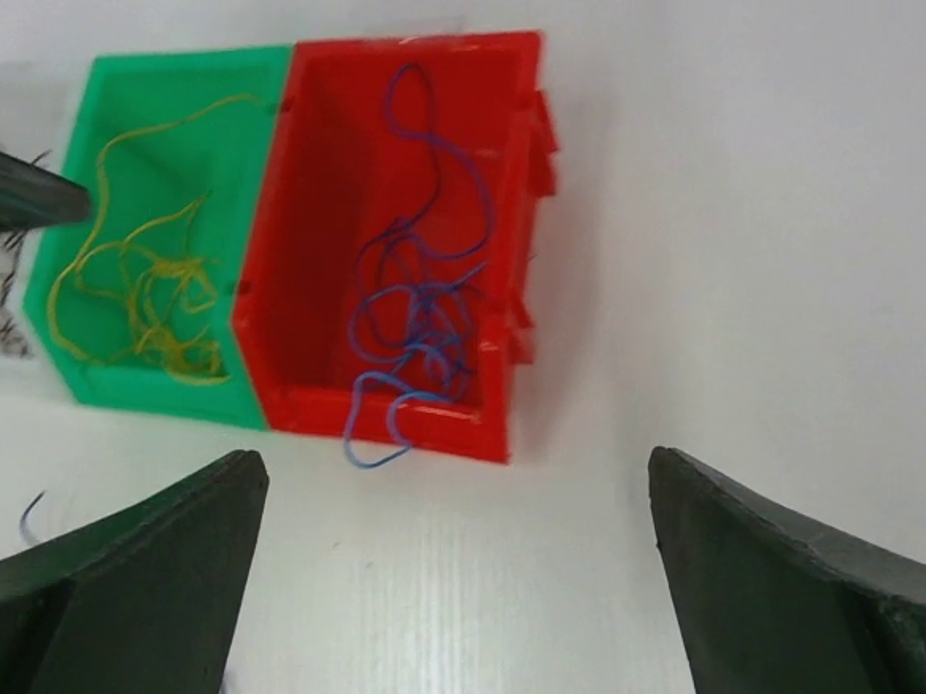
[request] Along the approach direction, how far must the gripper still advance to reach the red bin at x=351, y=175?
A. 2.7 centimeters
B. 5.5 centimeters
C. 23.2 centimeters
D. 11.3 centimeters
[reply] C
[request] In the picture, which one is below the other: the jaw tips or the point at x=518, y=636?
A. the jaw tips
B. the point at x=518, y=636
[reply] B
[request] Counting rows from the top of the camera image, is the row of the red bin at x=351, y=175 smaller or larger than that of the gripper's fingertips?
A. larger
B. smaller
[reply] B
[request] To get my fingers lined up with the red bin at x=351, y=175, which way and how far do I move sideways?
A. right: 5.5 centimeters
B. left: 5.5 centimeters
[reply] B
